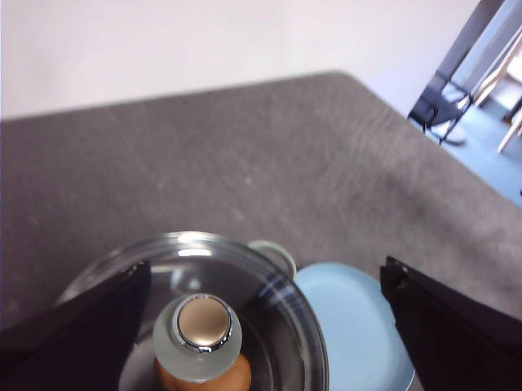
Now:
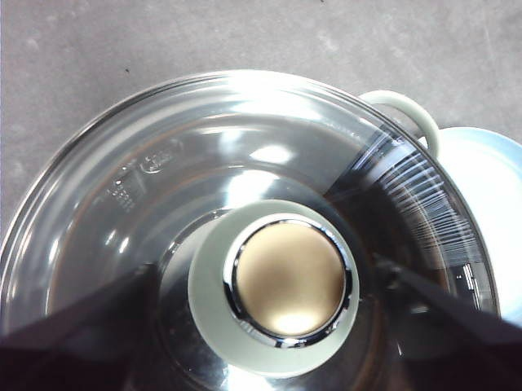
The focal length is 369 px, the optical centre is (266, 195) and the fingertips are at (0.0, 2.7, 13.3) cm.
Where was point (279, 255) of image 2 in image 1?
[197, 311]
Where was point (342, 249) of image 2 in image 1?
[230, 310]
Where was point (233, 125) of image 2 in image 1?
[178, 265]
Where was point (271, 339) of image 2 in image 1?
[196, 348]
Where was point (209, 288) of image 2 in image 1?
[165, 337]
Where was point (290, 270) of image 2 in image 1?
[202, 317]
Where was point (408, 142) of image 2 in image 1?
[279, 272]
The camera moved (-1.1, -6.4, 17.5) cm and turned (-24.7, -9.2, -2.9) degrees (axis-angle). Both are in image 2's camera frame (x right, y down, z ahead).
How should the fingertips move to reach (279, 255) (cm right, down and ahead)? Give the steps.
In image 1: (197, 311)
Lens distortion: small
Without the rotation = (197, 311) rotated by (24.7, 9.2, 2.9) degrees = (258, 145)
Parallax in y = 145 - 255 = -110 px
Pixels from centre = 145 - 195 = -50 px
Depth = (focal length · move down - pixels from centre · move ahead) / parallax = (369 · (-6.4) - (-50) · 17.5) / (-110) = (-2361.6 - (-875)) / (-110) = -1486.6 / (-110) = 13.5 cm
Right of the camera = (x - centre x) · depth / focal length = (279 - 266) · 13.5 / 369 = 0.5 cm
Down from the camera = (y - centre y) · depth / focal length = (255 - 195) · 13.5 / 369 = 2.2 cm
From the fingertips = (right, down, depth) - fingertips = (0.5, 2.2, 13.5) - (0.0, 2.7, 13.3) = (0.5, -0.5, 0.2) cm
Between the fingers? yes
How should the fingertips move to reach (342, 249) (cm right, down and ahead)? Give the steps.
In image 1: (230, 310)
Lens distortion: small
Without the rotation = (230, 310) rotated by (24.7, 9.2, 2.9) degrees = (289, 146)
Parallax in y = 146 - 249 = -103 px
Pixels from centre = 146 - 195 = -49 px
Depth = (focal length · move down - pixels from centre · move ahead) / parallax = (369 · (-6.4) - (-49) · 17.5) / (-103) = (-2361.6 - (-857.5)) / (-103) = -1504.1 / (-103) = 14.6 cm
Right of the camera = (x - centre x) · depth / focal length = (342 - 266) · 14.6 / 369 = 3.0 cm
Down from the camera = (y - centre y) · depth / focal length = (249 - 195) · 14.6 / 369 = 2.1 cm
From the fingertips = (right, down, depth) - fingertips = (3.0, 2.1, 14.6) - (0.0, 2.7, 13.3) = (3.0, -0.6, 1.3) cm
Between the fingers? maybe
